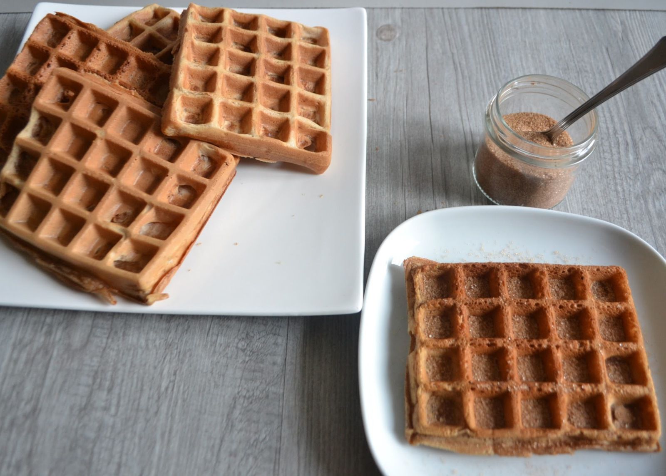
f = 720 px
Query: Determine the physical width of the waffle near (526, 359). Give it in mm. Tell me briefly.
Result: Side to side, the width of the waffle near (526, 359) is about 102 mm.
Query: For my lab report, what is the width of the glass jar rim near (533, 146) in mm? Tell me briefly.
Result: The span of the glass jar rim near (533, 146) from edge to edge is 64 mm.
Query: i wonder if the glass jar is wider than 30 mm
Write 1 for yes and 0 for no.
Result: 1
